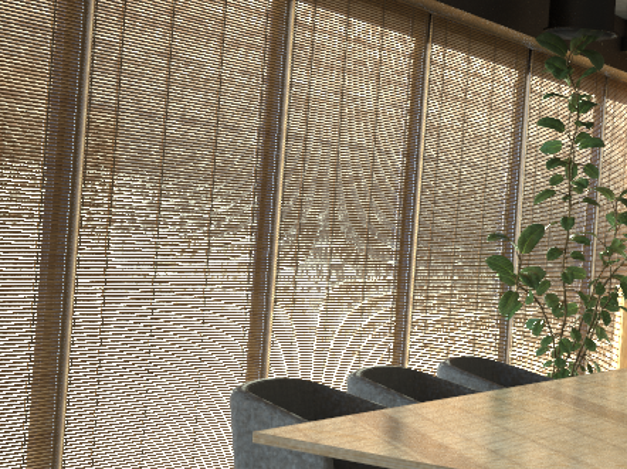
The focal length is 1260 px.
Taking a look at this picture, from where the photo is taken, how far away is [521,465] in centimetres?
410

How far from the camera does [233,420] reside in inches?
217

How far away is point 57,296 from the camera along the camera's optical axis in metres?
5.71

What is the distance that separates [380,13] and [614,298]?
313cm

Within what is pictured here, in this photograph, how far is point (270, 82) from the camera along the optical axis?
6819mm

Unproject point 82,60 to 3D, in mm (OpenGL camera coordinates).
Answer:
(-1016, 776, -5734)

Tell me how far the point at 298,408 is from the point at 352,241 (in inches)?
74.1

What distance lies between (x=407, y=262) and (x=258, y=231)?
1.56m

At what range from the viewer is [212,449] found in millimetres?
6640

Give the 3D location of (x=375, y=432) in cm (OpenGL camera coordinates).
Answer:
(23, -72, -457)

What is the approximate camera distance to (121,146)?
5.96 meters

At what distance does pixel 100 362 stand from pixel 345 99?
2318mm

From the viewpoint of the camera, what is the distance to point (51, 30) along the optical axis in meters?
5.60

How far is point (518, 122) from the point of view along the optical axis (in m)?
9.22

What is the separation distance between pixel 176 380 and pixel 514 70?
13.0 ft

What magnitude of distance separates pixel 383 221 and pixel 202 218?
5.55 feet

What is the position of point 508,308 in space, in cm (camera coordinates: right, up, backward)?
(140, -53, -898)

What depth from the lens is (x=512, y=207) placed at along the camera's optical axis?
9.36 meters
